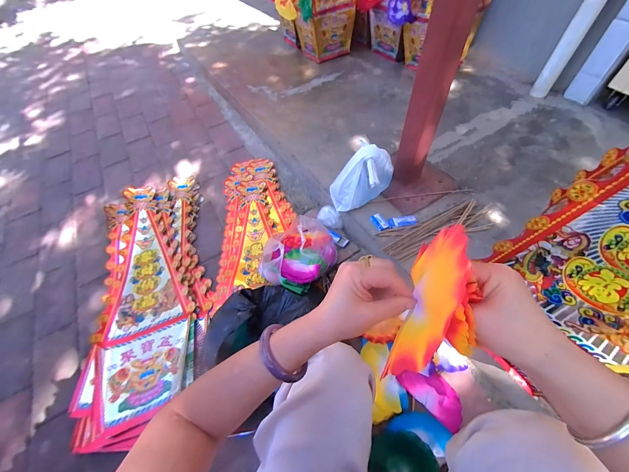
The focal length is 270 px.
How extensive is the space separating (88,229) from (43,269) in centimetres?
25.6

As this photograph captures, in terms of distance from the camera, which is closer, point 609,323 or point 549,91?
point 609,323

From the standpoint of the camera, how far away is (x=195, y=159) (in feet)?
4.752

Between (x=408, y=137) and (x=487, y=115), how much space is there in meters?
0.689

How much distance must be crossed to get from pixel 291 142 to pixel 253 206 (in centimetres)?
37.7

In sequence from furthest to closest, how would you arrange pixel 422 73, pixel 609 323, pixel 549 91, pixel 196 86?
pixel 196 86, pixel 549 91, pixel 422 73, pixel 609 323

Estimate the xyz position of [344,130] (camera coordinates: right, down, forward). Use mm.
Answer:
(144, -512, 1313)

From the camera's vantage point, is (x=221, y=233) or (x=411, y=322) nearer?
(x=411, y=322)

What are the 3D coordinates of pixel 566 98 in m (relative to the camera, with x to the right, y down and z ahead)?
(1.184, -0.647, 1.278)

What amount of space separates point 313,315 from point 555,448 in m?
0.349

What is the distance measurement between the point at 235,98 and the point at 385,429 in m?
1.762

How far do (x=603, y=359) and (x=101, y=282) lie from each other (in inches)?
55.97

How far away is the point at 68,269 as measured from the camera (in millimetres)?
1083

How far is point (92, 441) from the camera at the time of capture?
0.717m

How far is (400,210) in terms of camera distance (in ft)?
3.185

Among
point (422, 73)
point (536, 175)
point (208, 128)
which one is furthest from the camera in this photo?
point (208, 128)

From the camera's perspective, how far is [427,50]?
0.699 meters

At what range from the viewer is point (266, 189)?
4.013 feet

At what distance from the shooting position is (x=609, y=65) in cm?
112.7

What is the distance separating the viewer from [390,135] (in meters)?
1.248

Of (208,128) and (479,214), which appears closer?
(479,214)

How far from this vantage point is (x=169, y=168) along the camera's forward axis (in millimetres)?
1412

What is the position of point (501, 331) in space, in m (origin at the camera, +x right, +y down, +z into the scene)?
(0.154, 0.078, 0.225)
